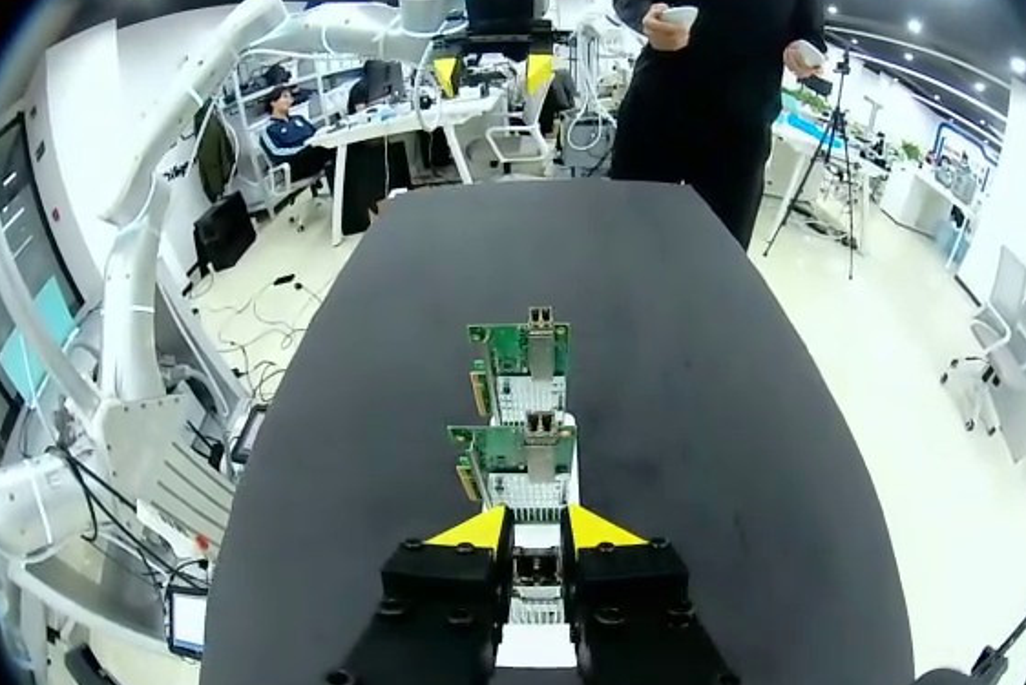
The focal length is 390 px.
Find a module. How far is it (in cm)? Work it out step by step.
Position in the image: (521, 371)
Opposite edges: (473, 368), (566, 364)
Apparent size = sqrt((566 - 473)^2 + (368 - 364)^2) = 93 px
Physical size ≈ 6.4 cm
Depth = focal length * physical size / apparent size = 390 * 6.4 / 93 = 26.8 cm
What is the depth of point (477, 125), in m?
2.133
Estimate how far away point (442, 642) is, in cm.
6.4
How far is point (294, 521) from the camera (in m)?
0.293
